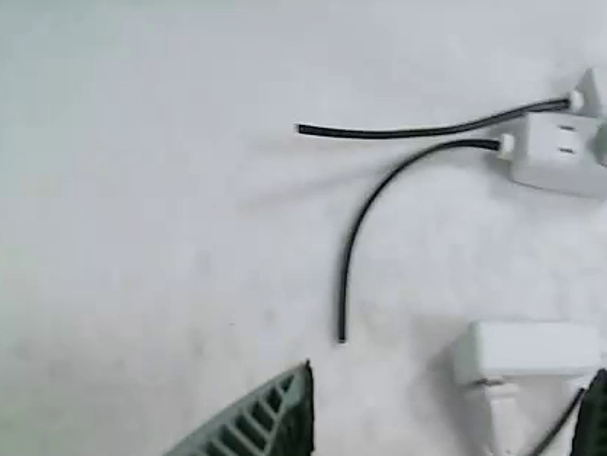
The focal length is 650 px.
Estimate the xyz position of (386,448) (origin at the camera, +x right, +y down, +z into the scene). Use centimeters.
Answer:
(3.1, 8.2, 23.8)

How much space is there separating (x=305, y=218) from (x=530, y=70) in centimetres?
13.5

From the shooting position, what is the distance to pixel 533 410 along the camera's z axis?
0.244 m

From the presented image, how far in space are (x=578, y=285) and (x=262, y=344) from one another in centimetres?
13.4

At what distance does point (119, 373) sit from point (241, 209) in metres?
0.082

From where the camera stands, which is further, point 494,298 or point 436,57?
point 436,57

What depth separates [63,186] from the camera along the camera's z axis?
0.287 meters

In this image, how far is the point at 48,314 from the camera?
26.1cm

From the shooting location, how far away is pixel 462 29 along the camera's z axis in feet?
1.070

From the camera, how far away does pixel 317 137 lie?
298 millimetres

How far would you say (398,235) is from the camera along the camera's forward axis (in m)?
0.276

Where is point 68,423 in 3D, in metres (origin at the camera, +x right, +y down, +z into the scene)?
(-0.085, 0.071, 0.243)

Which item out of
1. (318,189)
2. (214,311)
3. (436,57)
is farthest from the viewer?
(436,57)

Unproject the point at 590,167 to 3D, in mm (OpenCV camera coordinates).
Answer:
(120, -25, 268)

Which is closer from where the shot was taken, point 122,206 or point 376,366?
point 376,366

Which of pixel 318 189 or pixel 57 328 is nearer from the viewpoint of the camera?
pixel 57 328

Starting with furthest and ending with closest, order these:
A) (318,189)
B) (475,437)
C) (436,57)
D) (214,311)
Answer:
(436,57)
(318,189)
(214,311)
(475,437)

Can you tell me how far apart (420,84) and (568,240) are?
10.0 centimetres

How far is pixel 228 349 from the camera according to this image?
25.5 centimetres

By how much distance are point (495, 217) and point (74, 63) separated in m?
0.203

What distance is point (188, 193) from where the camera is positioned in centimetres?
28.5

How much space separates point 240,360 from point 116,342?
0.156ft

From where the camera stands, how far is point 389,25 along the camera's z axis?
32.7 cm
